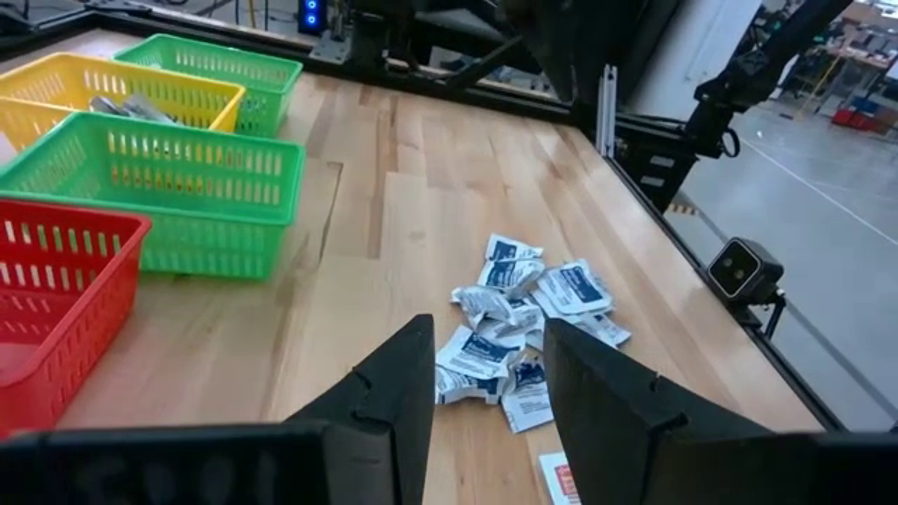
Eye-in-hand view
Bucketing x into two bins where bin 0 is the left half, which does the part of the green bin at <211, 181> fall in, column 0 or column 1?
Answer: Column 0.
Of the two upright gridlines in a rule-of-thirds overlay, which one, left or right, is more distant from the green bin at <211, 181>?
Answer: Right.
